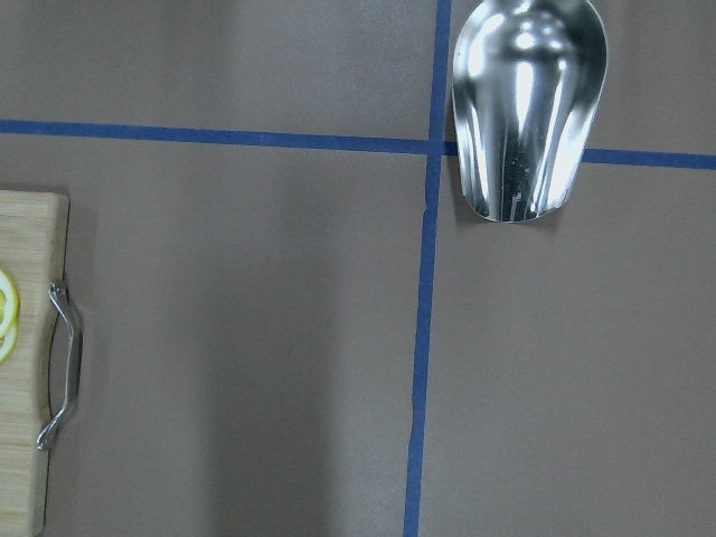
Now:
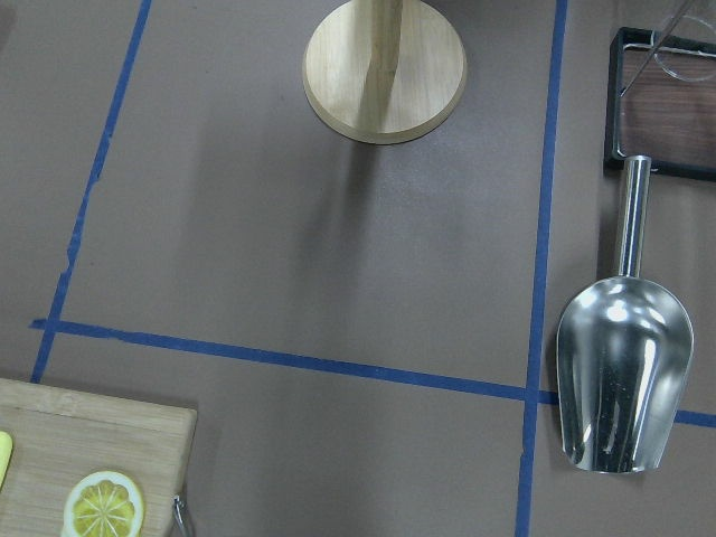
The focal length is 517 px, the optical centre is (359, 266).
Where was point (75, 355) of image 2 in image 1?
out of view
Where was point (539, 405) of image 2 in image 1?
[444, 157]
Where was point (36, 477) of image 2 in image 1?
out of view
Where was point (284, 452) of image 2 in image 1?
[167, 232]
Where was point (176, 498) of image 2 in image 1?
[51, 284]
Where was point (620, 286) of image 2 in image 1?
[527, 2]
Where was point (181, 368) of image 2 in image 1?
[45, 153]
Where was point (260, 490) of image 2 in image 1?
[145, 272]
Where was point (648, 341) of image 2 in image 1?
[558, 64]
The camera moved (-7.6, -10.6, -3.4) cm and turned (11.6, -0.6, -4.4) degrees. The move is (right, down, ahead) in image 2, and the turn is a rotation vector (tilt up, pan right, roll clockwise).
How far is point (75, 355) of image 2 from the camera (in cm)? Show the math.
Match in image 1: out of view, so can't triangulate
Depth ≈ 42.9 cm
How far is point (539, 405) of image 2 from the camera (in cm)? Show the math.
Match in image 1: (444, 157)
Lens distortion: small
Without the rotation = (444, 157) rotated by (-11.6, 0.6, 4.4) degrees = (452, 270)
Disparity in y = 270 − 405 = -135 px
Pixels from centre = 270 − 266 = 4 px
Depth = (focal length × move down − pixels from centre × move ahead) / disparity = (517 × (-10.6) − 4 × (-3.4)) / (-135) = (-5480.2 − (-13.6)) / (-135) = -5466.6 / (-135) = 40.5 cm
